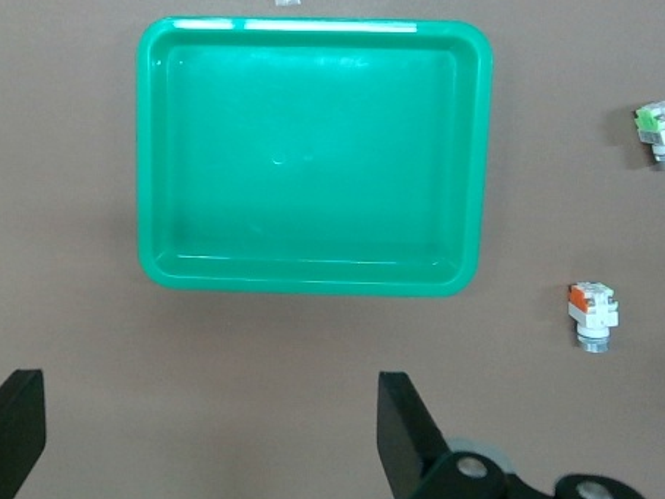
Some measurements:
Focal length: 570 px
Operator: the green tray, width
(Unit: centimetres)
Robot: 33.6
Operator: Report the depth value at the green tray. (Unit: centimetres)
Robot: 57.3
Operator: What's the camera depth reading for the whitish buttons in centimetres?
Robot: 55.3
